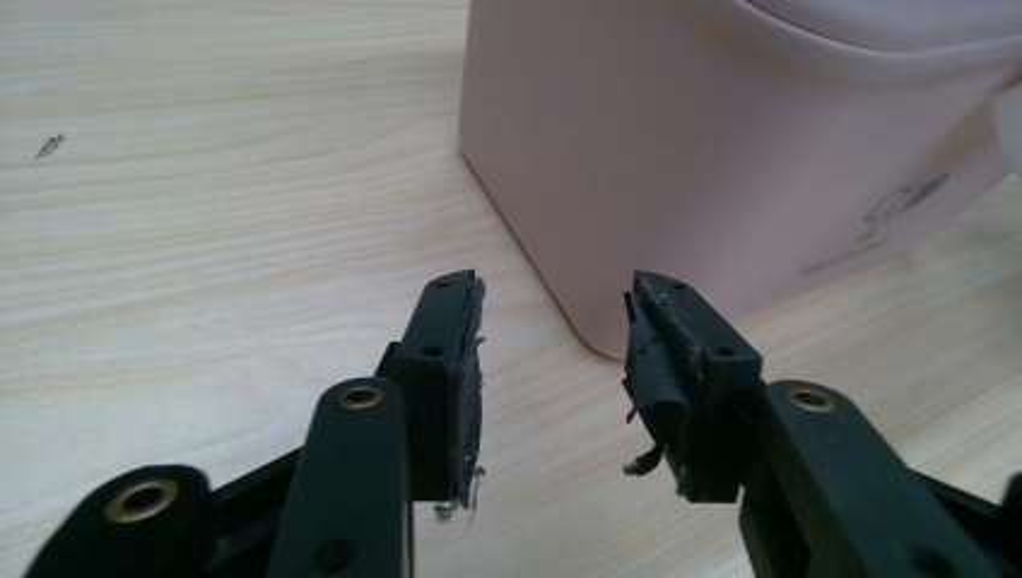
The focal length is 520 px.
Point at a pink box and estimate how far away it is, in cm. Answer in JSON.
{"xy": [733, 145], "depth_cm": 12.3}
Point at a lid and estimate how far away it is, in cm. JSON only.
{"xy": [878, 25], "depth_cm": 10.0}
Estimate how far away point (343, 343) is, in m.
0.182
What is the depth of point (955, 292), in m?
0.256
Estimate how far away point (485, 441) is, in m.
0.170
